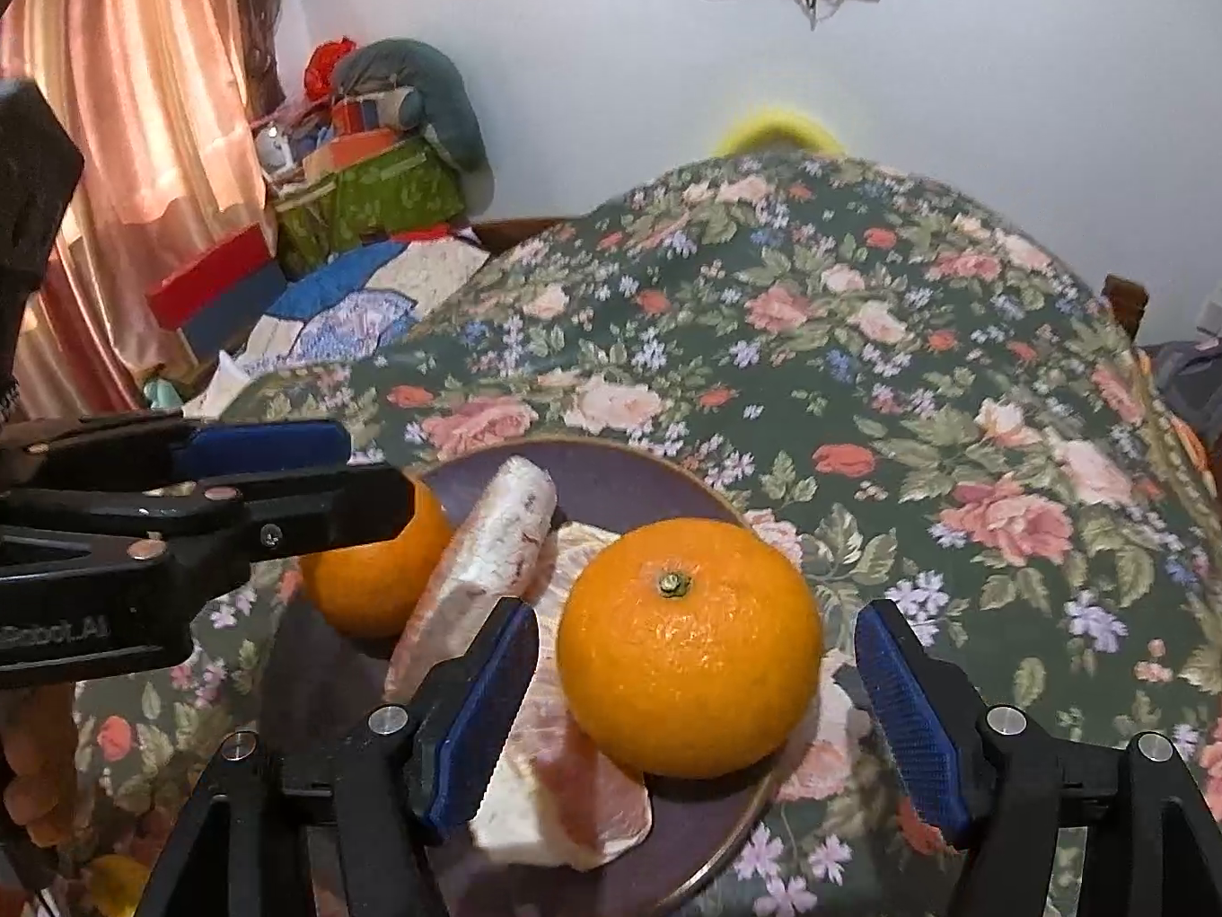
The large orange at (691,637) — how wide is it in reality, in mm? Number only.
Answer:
61
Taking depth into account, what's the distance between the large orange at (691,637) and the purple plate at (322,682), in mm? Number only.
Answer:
156
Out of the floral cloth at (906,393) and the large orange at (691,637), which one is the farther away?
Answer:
floral cloth
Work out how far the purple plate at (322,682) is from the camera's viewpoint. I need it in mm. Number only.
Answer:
166
